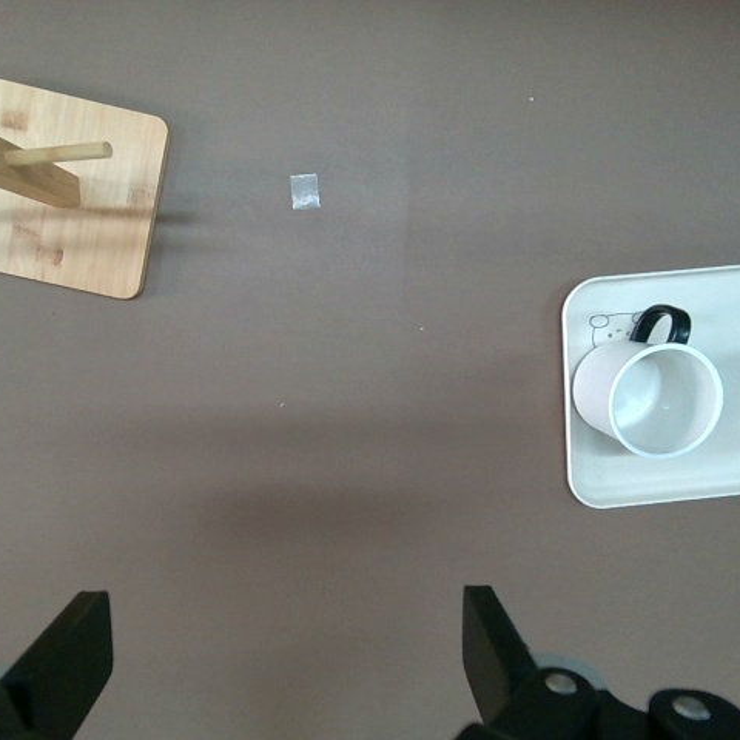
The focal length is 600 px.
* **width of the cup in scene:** 98 mm
